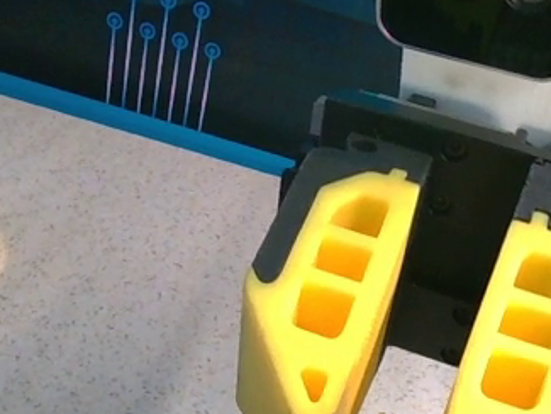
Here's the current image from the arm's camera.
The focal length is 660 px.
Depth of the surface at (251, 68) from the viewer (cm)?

75.1 centimetres

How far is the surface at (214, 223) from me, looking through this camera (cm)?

61.7 centimetres

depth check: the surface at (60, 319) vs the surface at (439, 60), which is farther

the surface at (60, 319)

